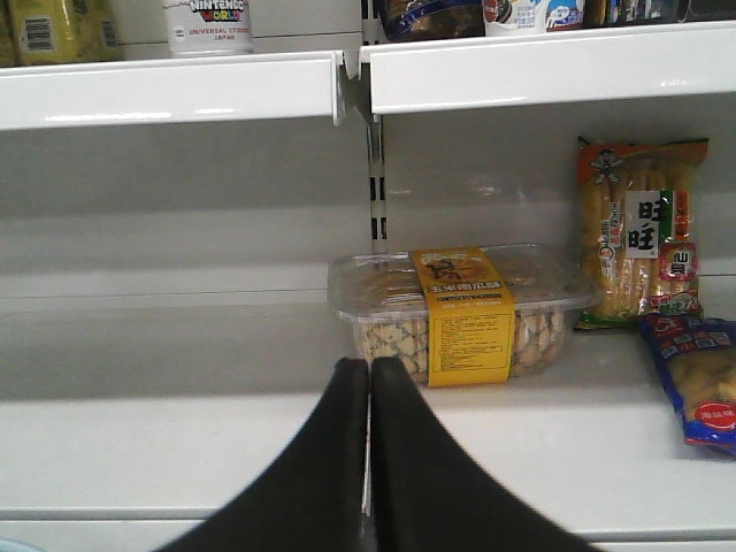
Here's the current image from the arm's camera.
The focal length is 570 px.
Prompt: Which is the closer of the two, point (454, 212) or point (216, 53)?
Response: point (216, 53)

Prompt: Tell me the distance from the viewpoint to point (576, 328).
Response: roughly 61.6 cm

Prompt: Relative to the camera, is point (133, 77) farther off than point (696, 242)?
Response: no

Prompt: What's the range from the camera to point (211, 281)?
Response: roughly 72.7 cm

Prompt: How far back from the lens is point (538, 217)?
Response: roughly 67.0 cm

